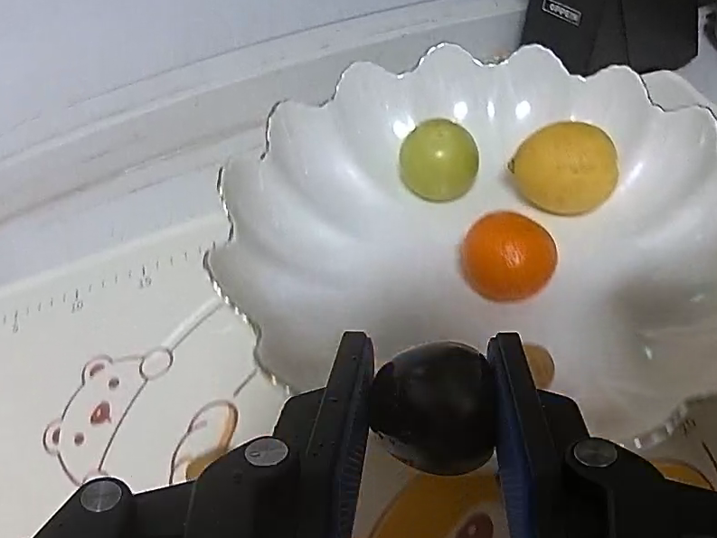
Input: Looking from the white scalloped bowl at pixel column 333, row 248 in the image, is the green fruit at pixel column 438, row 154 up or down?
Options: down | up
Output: up
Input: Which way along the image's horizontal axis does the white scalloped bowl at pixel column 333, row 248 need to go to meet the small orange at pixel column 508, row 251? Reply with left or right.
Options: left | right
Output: right
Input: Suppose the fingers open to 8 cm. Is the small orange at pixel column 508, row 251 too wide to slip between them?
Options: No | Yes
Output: No
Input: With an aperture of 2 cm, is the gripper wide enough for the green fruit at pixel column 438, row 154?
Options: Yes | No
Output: No
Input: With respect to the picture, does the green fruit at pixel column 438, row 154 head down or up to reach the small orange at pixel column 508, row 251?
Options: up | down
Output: down
